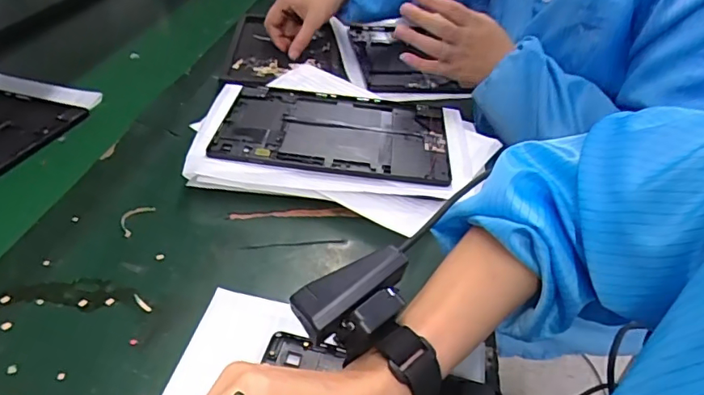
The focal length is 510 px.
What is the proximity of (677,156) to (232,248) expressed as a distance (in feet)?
1.035

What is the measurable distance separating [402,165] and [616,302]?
256mm

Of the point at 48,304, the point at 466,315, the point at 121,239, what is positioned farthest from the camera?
the point at 121,239

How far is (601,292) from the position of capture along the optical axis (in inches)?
10.99

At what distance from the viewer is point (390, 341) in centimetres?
28.3

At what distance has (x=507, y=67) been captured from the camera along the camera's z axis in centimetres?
60.6

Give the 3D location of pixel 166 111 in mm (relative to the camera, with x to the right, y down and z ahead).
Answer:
(-218, -100, 586)

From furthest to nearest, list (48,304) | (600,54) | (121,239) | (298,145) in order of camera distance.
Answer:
(600,54)
(298,145)
(121,239)
(48,304)

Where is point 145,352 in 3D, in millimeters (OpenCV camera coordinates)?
(-139, 105, 337)

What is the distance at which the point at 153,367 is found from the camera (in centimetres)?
32.9

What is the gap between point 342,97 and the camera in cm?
60.2

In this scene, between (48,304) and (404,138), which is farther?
(404,138)

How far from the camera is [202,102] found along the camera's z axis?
613mm

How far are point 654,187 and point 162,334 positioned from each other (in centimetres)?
31.1

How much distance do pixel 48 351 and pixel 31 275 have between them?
7.7 centimetres

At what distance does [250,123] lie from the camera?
21.18 inches

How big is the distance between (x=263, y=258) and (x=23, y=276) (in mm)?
182

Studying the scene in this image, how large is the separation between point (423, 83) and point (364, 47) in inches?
5.92

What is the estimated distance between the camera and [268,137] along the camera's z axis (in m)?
0.518

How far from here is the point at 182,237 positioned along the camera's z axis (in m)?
0.432

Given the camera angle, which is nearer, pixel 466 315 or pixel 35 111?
pixel 466 315

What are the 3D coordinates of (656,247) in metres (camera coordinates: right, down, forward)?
(0.144, 0.024, 0.251)

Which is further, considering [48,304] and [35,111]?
[35,111]
